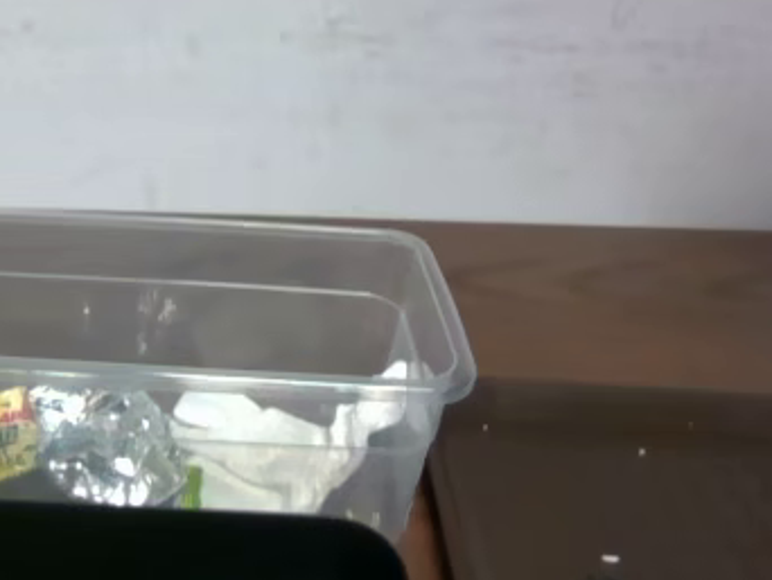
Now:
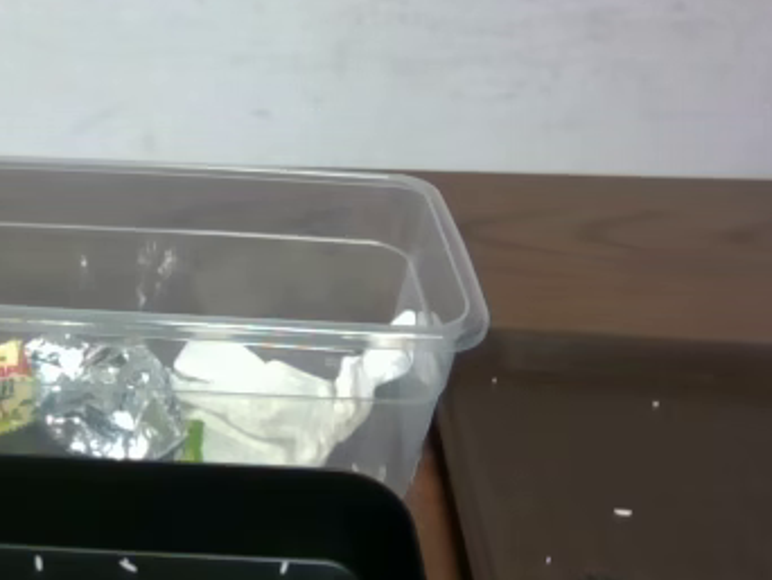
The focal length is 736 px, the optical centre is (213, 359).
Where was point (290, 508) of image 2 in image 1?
[286, 554]
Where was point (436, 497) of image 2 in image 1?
[429, 545]
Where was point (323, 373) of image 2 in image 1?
[319, 420]
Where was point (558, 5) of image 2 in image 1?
[542, 66]
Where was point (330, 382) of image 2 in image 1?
[325, 429]
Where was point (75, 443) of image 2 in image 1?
[77, 488]
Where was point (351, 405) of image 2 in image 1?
[345, 453]
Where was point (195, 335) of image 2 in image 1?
[193, 386]
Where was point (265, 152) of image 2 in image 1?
[262, 202]
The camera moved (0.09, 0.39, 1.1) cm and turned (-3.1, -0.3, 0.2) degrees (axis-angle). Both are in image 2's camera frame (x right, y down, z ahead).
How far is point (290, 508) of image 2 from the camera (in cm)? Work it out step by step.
Same point in image 1: (286, 554)
Lens distortion: small
With the camera's turn undone = (286, 554) rotated by (3.1, 0.3, -0.2) degrees = (290, 512)
Shift in y = 512 - 508 = 4 px, too small to triangulate
Depth ≈ 27.5 cm
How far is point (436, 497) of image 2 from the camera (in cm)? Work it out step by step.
Same point in image 1: (429, 545)
Lens distortion: small
With the camera's turn undone = (429, 545) rotated by (3.1, 0.3, -0.2) degrees = (431, 503)
Shift in y = 503 - 497 = 6 px, too small to triangulate
Depth ≈ 30.9 cm
